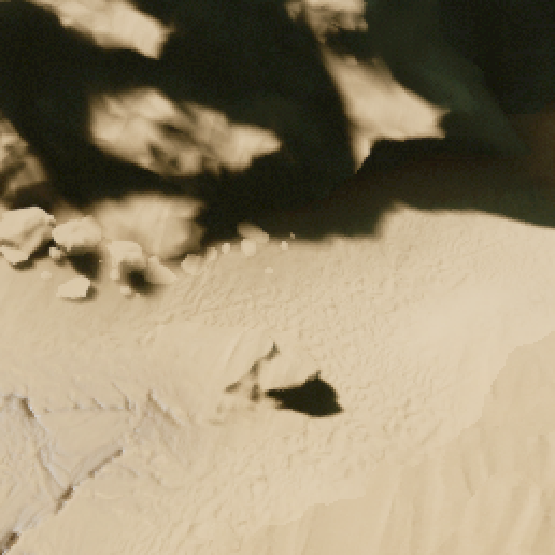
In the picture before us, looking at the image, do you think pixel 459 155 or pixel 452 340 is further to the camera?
pixel 459 155

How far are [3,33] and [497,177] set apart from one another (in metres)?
20.0

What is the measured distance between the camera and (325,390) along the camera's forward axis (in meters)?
19.8

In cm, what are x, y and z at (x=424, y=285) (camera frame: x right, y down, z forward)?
(522, 36, 2465)

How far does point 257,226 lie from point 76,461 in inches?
419

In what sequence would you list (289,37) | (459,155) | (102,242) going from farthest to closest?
(459,155), (289,37), (102,242)

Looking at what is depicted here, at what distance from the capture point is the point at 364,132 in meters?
26.5

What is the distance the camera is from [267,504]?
16.6 metres

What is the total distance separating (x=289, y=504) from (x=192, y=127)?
1256cm

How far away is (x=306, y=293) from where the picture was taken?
2320 cm

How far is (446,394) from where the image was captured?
20.3m

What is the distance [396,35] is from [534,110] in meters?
8.43

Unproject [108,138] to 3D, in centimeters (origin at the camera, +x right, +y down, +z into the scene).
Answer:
(-522, -419, 2148)

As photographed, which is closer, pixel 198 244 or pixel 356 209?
pixel 198 244

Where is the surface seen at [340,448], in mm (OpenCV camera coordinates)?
(1691, 4645, 18223)

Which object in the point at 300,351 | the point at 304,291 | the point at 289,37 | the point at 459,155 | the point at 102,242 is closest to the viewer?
the point at 300,351

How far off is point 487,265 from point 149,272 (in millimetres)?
12518

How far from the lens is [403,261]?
2550 cm

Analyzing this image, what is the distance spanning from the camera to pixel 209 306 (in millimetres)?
21543

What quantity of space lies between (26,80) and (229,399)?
11765 mm

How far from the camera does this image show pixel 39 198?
21.4 metres

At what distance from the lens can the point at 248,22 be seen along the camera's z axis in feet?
79.5
